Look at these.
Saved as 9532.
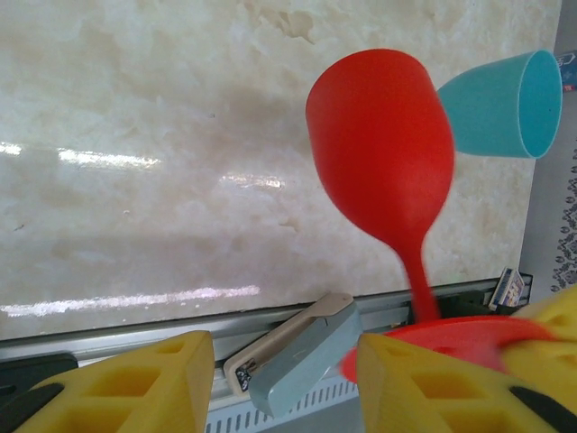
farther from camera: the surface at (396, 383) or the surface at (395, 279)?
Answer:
surface at (395, 279)
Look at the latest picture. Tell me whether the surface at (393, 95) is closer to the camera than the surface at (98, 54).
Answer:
Yes
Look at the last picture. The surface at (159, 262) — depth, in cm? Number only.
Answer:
29.0
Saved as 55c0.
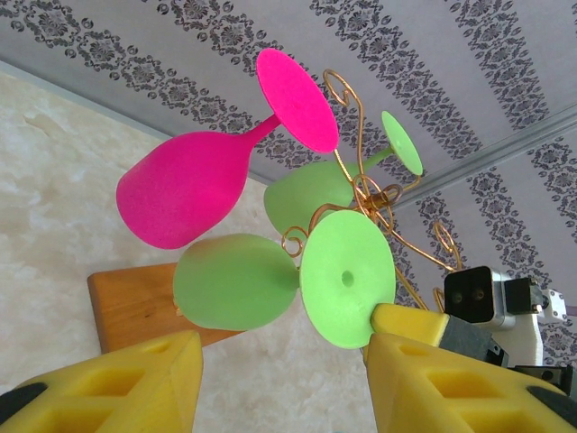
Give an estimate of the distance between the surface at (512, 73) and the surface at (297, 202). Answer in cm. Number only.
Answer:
51.8
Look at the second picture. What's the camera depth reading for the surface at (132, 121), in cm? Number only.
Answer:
57.1
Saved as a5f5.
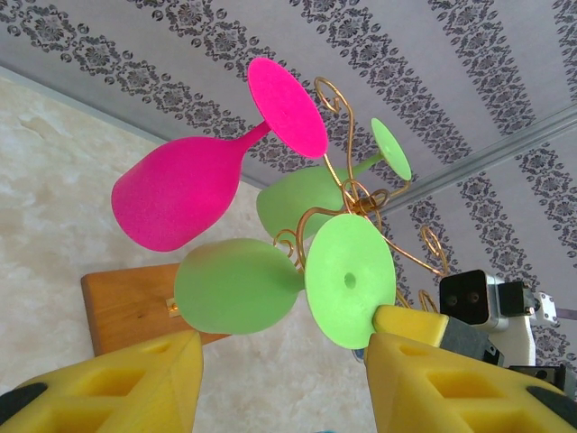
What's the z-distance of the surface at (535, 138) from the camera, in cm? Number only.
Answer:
77.1
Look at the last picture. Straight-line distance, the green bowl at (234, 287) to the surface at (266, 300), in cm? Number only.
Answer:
2.5
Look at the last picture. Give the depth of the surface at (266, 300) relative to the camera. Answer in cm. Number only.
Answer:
25.3
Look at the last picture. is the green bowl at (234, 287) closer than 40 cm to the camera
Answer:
Yes
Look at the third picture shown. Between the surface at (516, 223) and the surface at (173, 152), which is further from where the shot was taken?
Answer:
surface at (516, 223)
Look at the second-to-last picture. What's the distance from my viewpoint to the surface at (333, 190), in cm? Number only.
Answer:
39.0
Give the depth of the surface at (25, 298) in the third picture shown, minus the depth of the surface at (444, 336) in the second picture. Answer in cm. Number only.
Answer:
18.3
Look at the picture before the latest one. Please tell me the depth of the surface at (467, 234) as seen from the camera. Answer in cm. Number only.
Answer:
83.2
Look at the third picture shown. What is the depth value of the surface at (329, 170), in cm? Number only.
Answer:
29.9
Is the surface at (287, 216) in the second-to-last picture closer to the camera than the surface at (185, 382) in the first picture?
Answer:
No
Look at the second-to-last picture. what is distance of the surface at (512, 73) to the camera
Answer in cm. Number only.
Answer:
63.0
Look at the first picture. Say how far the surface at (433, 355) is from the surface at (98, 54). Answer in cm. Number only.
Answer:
27.7
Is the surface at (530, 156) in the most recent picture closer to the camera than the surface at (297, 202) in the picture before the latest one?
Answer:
No
